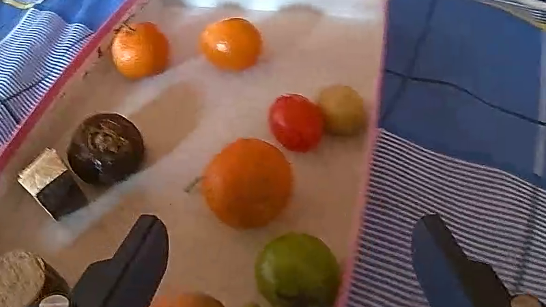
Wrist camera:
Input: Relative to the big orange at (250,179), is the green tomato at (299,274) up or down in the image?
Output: down
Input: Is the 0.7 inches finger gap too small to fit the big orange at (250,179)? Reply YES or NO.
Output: YES
